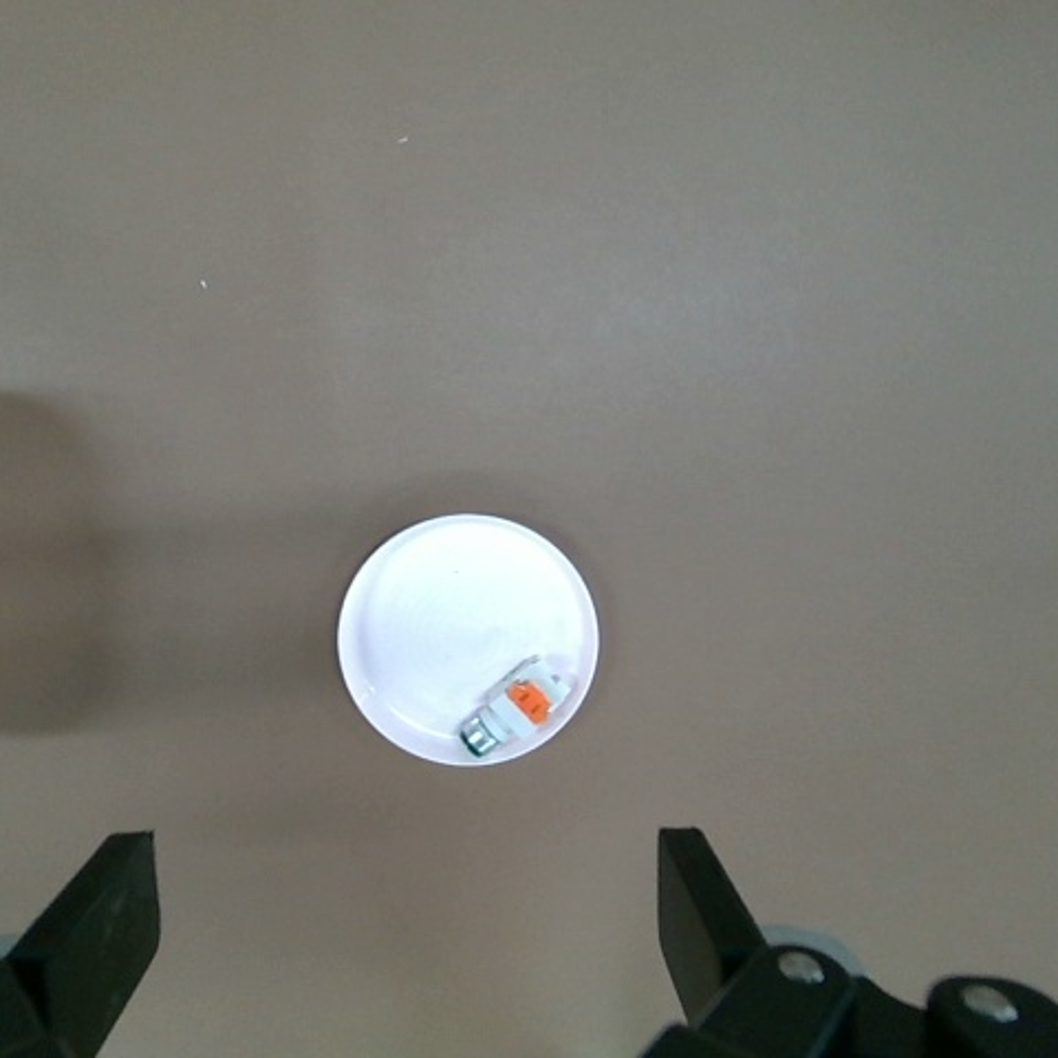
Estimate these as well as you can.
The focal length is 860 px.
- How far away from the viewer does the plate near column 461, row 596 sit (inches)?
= 24.3
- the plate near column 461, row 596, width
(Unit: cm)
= 18.3
